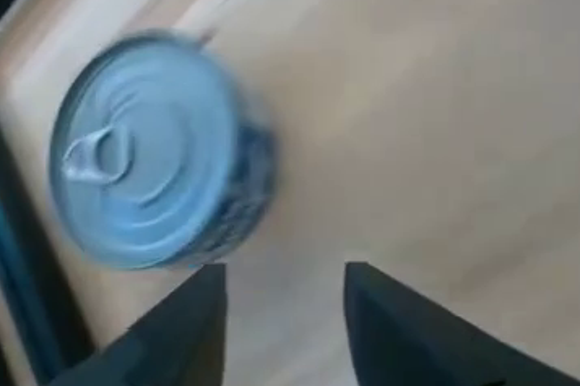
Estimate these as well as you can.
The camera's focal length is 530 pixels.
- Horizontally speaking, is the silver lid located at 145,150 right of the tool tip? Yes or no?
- no
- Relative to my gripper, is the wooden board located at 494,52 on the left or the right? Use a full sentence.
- Aligning the TCP with the wooden board located at 494,52 requires a shift to the right.
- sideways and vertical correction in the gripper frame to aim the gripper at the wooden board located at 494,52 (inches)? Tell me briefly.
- Go 2.6 inches to the right and 1.7 inches up.
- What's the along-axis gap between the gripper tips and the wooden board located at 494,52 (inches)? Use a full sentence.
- Only counting the approach direction, the wooden board located at 494,52 is forward of the fingertip plane by 2.8 inches.
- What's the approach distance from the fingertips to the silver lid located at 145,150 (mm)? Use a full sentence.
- In the pointing direction, the distance still to close between the jaws and the silver lid located at 145,150 is 81 millimetres.
